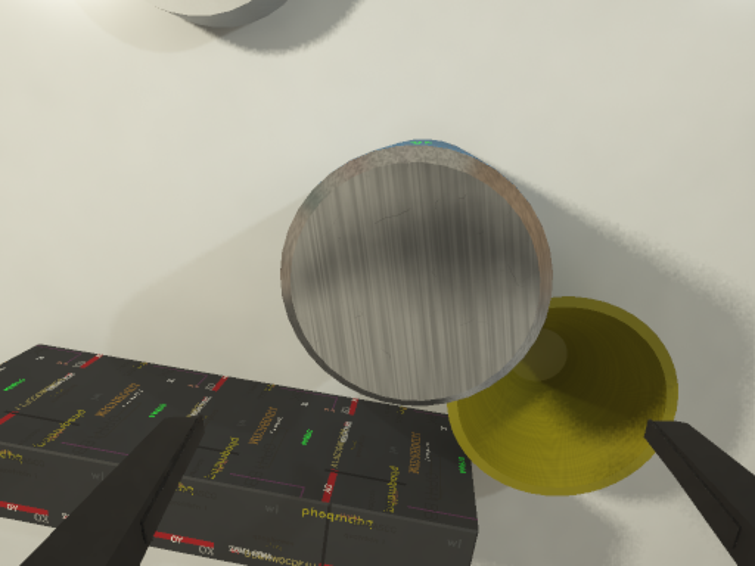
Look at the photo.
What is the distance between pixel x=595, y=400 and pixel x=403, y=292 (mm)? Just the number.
142
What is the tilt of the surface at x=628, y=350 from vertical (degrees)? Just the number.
30
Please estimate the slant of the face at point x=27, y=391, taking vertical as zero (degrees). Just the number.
0
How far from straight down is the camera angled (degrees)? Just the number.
18
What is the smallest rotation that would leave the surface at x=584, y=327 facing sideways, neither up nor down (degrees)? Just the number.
31
